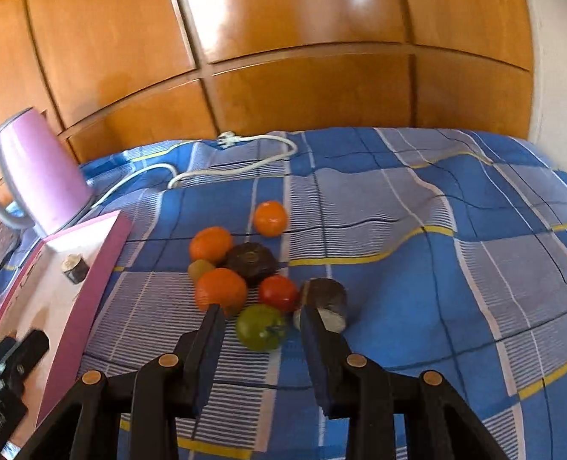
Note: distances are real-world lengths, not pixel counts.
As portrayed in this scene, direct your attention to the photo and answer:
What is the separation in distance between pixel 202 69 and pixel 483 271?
522 mm

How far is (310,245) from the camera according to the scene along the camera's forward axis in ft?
0.807

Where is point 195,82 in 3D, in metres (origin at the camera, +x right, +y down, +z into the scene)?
(-0.160, -0.282, 0.417)

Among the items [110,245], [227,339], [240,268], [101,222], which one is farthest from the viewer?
[101,222]

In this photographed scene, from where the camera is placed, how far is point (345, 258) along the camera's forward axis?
0.744ft

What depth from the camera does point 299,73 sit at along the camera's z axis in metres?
0.412

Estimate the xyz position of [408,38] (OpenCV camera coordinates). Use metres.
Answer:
(0.242, -0.357, 0.349)

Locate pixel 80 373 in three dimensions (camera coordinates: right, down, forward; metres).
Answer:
(-0.172, 0.123, 0.148)

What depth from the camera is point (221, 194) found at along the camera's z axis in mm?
327

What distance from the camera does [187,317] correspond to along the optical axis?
19.8 centimetres

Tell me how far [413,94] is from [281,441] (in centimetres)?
55.8

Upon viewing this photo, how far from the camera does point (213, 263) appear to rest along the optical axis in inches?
8.74

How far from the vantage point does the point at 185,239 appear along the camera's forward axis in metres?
0.281

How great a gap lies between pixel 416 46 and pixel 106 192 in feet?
2.201

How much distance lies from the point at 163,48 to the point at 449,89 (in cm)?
56.6

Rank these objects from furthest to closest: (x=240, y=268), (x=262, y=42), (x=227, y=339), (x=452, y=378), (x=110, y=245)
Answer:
(x=262, y=42) → (x=110, y=245) → (x=240, y=268) → (x=227, y=339) → (x=452, y=378)

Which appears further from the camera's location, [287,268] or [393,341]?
[287,268]

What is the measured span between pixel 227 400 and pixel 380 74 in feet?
1.731

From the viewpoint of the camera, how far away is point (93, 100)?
0.409 m

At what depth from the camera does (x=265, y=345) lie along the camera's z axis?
0.509ft

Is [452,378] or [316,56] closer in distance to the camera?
[452,378]

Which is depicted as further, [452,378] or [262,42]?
[262,42]

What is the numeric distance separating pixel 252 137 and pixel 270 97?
0.283ft
